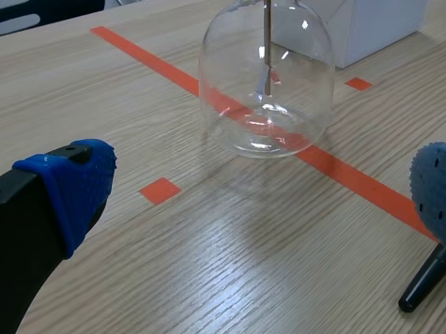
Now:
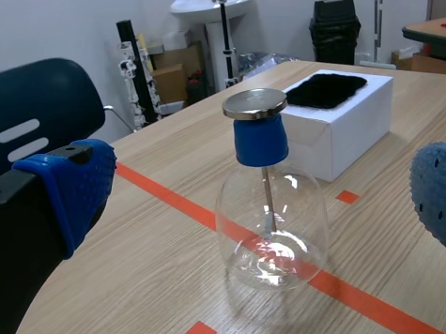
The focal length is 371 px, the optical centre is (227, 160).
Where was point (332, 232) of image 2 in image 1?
[335, 113]
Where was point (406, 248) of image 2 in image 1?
[417, 137]
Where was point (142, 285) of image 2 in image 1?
[106, 138]
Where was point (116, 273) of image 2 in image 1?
[80, 124]
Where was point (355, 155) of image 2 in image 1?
[375, 45]
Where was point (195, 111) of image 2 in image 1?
out of view
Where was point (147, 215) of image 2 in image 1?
[127, 76]
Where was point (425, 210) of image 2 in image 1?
on the gripper
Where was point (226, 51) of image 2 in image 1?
out of view
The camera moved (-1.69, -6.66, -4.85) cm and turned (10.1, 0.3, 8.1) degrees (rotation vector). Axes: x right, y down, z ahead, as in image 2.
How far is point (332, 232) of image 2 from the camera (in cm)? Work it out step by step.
In image 1: (335, 113)
Lens distortion: small
Without the rotation = (335, 113) rotated by (-10.1, -0.3, -8.1) degrees = (329, 164)
Shift in y = 164 - 232 = -68 px
Pixels from centre = 164 - 160 = 4 px
Depth = (focal length · move down - pixels from centre · move ahead) / shift = (371 · (-6.66) - 4 · (-4.85)) / (-68) = (-2470.86 - (-19.4)) / (-68) = -2451.46 / (-68) = 36.1 cm
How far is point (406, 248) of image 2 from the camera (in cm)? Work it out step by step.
In image 1: (417, 137)
Lens distortion: small
Without the rotation = (417, 137) rotated by (-10.1, -0.3, -8.1) degrees = (414, 176)
Shift in y = 176 - 248 = -72 px
Pixels from centre = 176 - 160 = 16 px
Depth = (focal length · move down - pixels from centre · move ahead) / shift = (371 · (-6.66) - 16 · (-4.85)) / (-72) = (-2470.86 - (-77.6)) / (-72) = -2393.26 / (-72) = 33.2 cm
